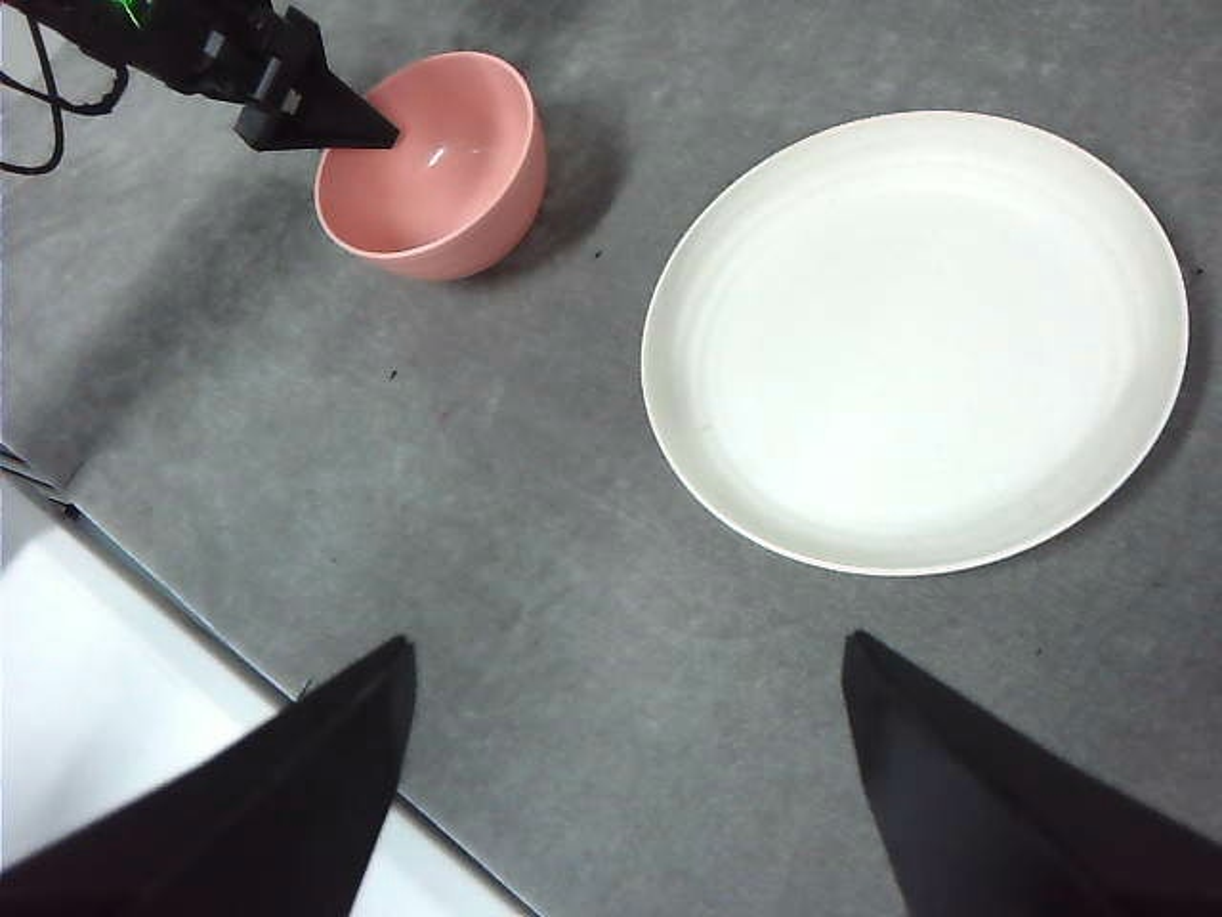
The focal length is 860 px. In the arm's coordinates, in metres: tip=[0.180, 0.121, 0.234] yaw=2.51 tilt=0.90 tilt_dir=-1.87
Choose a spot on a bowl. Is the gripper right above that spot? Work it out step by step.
Bowl: pixel (440, 205)
Spot straight below the gripper: (852, 799)
Offset right in the picture ≈ -0.184 m
Offset up in the picture ≈ 0.303 m
Picture right, in the arm's axes = (cos(yaw), sin(yaw)) = (cos(2.51), sin(2.51)) = (-0.807, 0.590)
Picture up, in the arm's axes = (-sin(yaw), cos(yaw)) = (-0.590, -0.807)
Move = offset right × picture right + offset up × picture up = -0.184 × (-0.807, 0.590) + 0.303 × (-0.590, -0.807) = (-0.030, -0.353) m
Target = tip + move = (0.180, 0.121) + (-0.030, -0.353) = (0.150, -0.232) m
Distance to move = √((-0.030)² + (-0.353)²) = 0.354 m
Lined up (within 0.02 m)? 0.354 ≥ 0.02, so no
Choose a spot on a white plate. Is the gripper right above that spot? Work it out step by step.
White plate: pixel (913, 352)
Spot straight below the gripper: (852, 799)
Offset right in the picture ≈ 0.043 m
Offset up in the picture ≈ 0.168 m
Picture right, in the arm's axes = (cos(yaw), sin(yaw)) = (cos(2.51), sin(2.51)) = (-0.807, 0.590)
Picture up, in the arm's axes = (-sin(yaw), cos(yaw)) = (-0.590, -0.807)
Move = offset right × picture right + offset up × picture up = 0.043 × (-0.807, 0.590) + 0.168 × (-0.590, -0.807) = (-0.134, -0.110) m
Target = tip + move = (0.180, 0.121) + (-0.134, -0.110) = (0.046, 0.011) m
Distance to move = √((-0.134)² + (-0.110)²) = 0.173 m
Lined up (within 0.02 m)? 0.173 ≥ 0.02, so no
